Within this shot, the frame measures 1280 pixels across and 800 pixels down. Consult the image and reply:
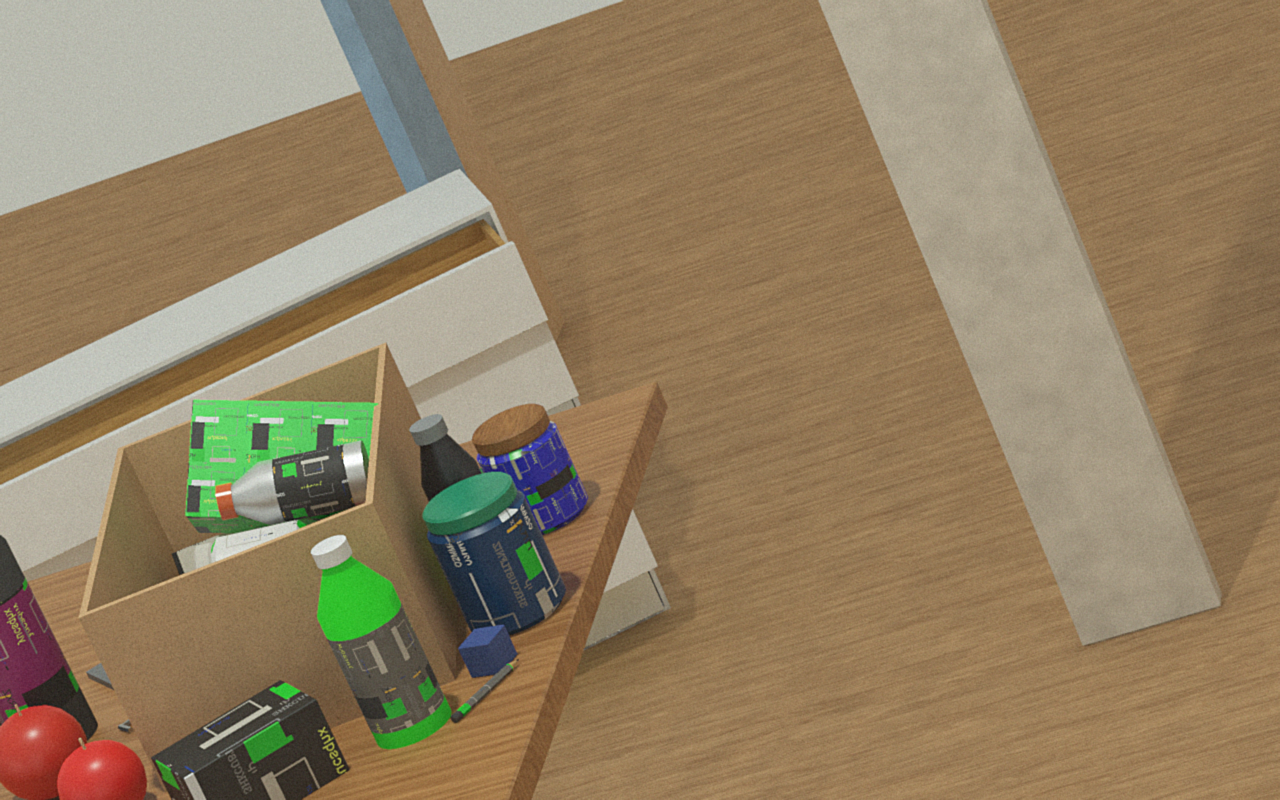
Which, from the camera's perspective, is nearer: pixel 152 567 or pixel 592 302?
pixel 152 567

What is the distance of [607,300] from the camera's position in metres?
6.93

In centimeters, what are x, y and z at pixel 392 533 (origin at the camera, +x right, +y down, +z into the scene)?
(-20.1, 10.9, 370.8)

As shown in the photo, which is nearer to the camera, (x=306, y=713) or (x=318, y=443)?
(x=306, y=713)

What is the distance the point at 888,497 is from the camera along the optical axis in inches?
228.52

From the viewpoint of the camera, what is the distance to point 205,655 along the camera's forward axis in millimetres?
3718

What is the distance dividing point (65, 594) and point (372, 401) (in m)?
0.43

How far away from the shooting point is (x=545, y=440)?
3.92 metres

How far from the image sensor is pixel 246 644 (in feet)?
12.19

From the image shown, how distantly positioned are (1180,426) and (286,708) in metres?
2.23

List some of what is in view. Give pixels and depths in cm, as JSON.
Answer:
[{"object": "jar", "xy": [533, 463], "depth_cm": 391.6}, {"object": "block", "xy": [487, 651], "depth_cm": 369.8}]

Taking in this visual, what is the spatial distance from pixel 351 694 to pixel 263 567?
0.13 metres

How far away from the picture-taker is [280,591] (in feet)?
12.14

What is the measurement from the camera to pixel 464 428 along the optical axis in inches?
216.62

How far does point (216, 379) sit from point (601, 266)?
157.3cm

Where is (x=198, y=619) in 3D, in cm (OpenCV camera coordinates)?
(-35.9, 17.8, 370.6)

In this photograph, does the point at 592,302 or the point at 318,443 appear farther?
the point at 592,302

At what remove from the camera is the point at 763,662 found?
5498 millimetres
